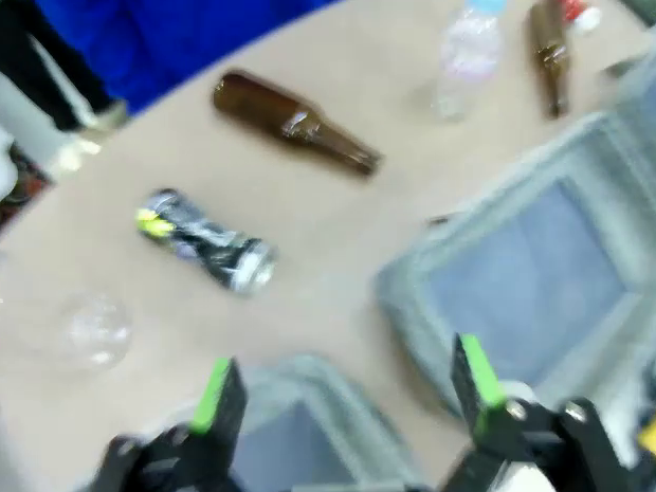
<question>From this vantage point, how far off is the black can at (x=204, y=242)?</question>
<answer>Somewhere near 0.327 m.</answer>
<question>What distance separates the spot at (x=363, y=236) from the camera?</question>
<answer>0.375 m.</answer>
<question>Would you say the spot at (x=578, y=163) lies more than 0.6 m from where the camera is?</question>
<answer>no</answer>
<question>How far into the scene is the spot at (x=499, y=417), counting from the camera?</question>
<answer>Approximately 0.090 m.</answer>
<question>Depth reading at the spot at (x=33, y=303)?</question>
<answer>About 0.359 m.</answer>
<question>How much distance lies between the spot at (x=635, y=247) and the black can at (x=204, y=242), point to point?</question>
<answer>It comes to 0.459 m.</answer>
